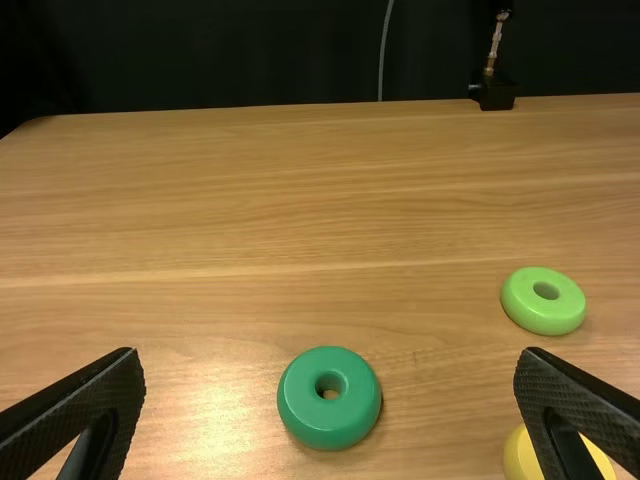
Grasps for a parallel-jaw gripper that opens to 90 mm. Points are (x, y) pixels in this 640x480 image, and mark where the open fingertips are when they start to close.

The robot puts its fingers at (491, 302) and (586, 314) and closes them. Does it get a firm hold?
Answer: Yes

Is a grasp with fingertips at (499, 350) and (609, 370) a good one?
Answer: No

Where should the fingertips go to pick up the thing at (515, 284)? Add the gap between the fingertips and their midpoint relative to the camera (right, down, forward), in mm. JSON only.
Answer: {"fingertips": [[486, 283], [596, 333]], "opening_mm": 74, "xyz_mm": [151, 48, 273]}

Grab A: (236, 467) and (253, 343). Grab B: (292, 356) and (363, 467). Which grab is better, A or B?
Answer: B

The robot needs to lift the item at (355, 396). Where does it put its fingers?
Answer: [[261, 403], [396, 400]]

